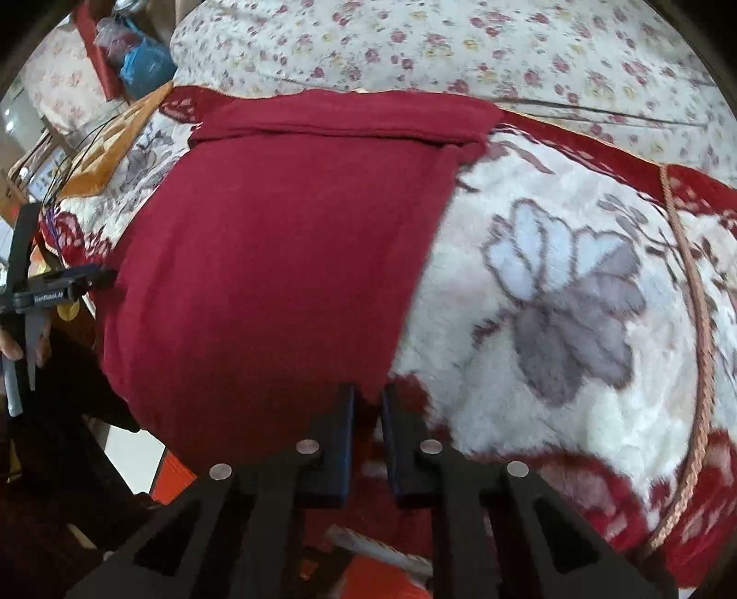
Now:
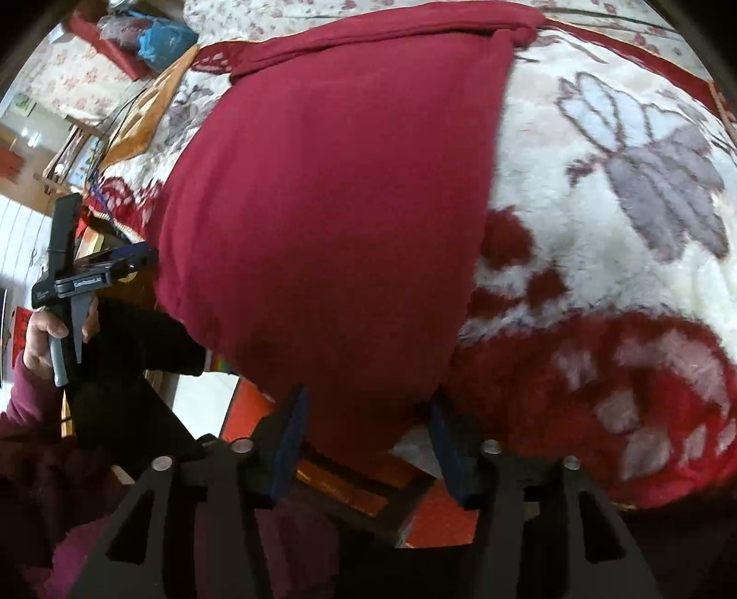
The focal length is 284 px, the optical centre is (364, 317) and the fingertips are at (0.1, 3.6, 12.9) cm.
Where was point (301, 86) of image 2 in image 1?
[253, 177]
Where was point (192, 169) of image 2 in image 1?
[140, 242]
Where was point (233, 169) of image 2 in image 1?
[178, 260]
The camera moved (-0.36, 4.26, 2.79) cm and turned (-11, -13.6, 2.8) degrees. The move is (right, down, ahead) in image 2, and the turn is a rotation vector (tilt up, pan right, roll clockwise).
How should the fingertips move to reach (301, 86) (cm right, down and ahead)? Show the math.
In image 1: (253, 177)
Lens distortion: too large to triangulate
Depth ≈ 16.9 cm
Right of the camera ≈ -5.1 cm
Down from the camera ≈ -18.6 cm
From the fingertips = (right, down, depth) - fingertips = (-5.1, -18.6, 16.9) - (0.1, 3.6, 12.9) = (-5.2, -22.2, 4.0) cm
If I closed now, would that point be between the fingertips? no
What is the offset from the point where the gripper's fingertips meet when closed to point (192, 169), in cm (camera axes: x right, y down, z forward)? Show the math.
In image 1: (140, 242)
Lens distortion: too large to triangulate
Depth ≈ 20.6 cm
Right of the camera ≈ -16.4 cm
Down from the camera ≈ -14.1 cm
From the fingertips = (right, down, depth) - fingertips = (-16.4, -14.1, 20.6) - (0.1, 3.6, 12.9) = (-16.5, -17.7, 7.7) cm
If I closed now, would that point be between the fingertips? no
